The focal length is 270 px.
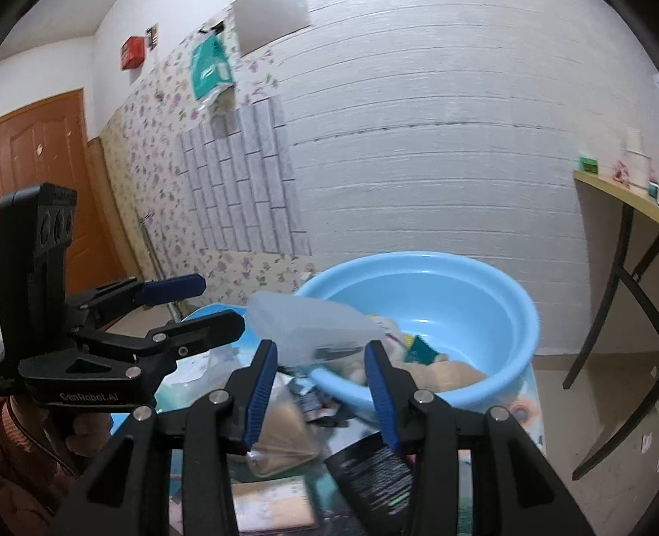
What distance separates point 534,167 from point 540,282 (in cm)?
35.5

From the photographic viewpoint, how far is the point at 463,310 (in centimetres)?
30.4

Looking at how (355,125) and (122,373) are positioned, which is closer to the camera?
(122,373)

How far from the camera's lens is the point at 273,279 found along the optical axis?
1108 mm

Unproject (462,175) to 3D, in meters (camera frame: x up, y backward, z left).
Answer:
(0.260, -0.633, -0.370)

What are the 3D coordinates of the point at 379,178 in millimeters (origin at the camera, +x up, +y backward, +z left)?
(267, -742, -150)

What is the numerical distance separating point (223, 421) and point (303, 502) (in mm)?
146

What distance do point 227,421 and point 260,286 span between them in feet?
3.736

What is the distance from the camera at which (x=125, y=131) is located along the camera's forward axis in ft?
3.612

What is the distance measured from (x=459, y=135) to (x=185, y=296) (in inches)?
28.49

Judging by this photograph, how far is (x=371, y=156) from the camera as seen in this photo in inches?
28.35

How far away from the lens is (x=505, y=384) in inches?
5.24

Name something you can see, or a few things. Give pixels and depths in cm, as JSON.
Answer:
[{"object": "plush toy", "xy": [449, 370], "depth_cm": 19.9}, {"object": "black packet", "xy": [376, 469], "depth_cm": 15.7}]

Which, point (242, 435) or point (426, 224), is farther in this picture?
point (426, 224)

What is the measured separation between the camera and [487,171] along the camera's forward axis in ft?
1.950

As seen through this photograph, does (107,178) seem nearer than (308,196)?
No

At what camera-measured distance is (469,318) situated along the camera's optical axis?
293mm

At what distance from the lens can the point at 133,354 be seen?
8.8 cm
